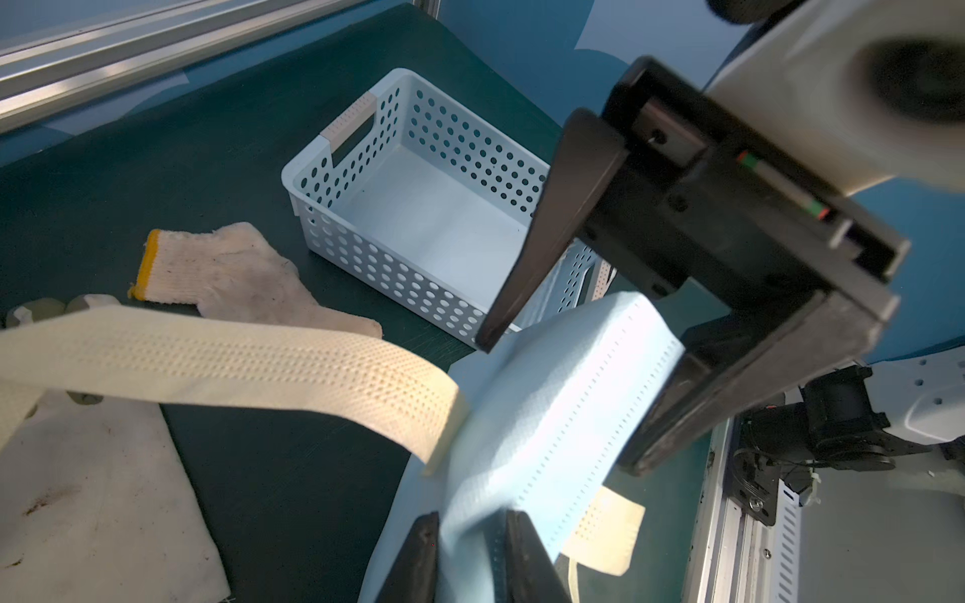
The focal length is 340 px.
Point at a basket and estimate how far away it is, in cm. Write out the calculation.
Pixel: (420, 208)
Endpoints: (364, 281), (468, 110)
Size in pixels = sqrt((468 - 364)^2 + (281 - 110)^2) = 200 px
Physical size ≈ 21.5 cm
Depth = focal length * physical size / size in pixels = 340 * 21.5 / 200 = 36.5 cm
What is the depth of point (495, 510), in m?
0.079
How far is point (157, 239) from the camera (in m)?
0.285
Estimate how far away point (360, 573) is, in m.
0.258
